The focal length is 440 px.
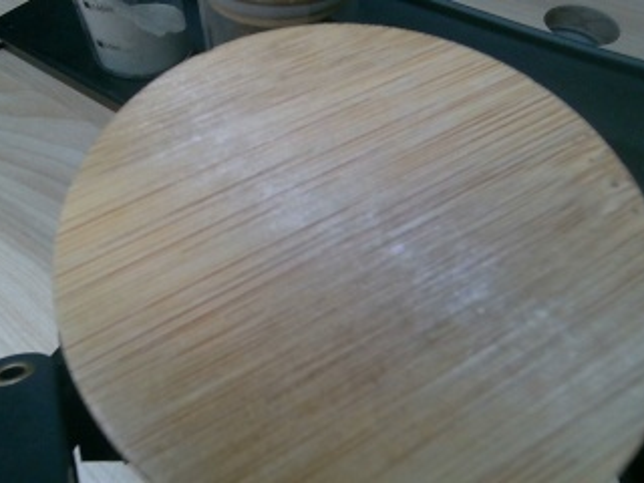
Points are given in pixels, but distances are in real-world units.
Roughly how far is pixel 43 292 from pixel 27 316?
1.2 centimetres

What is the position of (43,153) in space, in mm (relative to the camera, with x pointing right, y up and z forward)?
(-154, 48, 227)

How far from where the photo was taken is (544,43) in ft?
0.926

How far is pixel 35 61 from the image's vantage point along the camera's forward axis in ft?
0.836

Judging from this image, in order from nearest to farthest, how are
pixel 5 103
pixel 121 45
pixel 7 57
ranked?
1. pixel 121 45
2. pixel 5 103
3. pixel 7 57

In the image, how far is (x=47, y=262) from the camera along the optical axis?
0.192 metres

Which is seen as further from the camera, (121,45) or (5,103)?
(5,103)

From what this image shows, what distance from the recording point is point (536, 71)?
27.0 cm

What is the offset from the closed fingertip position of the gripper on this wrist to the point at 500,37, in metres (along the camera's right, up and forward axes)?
(0.114, 0.137, 0.176)

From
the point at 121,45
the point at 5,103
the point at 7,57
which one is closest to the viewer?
the point at 121,45

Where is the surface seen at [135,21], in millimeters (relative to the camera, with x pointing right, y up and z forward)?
(-96, 114, 218)

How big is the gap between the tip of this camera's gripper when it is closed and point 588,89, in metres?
0.234

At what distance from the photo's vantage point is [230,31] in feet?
0.531

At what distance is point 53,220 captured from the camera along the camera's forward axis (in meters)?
0.205

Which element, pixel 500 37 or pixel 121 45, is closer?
pixel 121 45

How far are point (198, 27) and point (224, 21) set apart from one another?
13.0 centimetres

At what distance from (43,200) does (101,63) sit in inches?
3.44

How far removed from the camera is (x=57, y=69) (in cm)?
24.0

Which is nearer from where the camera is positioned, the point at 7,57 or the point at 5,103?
the point at 5,103

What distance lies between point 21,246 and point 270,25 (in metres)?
0.154

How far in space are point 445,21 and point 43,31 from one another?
262mm

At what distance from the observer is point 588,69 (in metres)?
0.274

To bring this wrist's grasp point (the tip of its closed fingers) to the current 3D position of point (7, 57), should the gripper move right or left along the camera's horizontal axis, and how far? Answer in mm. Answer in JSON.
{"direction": "left", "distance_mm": 207}

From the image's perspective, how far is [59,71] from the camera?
23.9 cm

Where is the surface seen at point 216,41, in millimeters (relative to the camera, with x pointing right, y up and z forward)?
(-42, 80, 171)
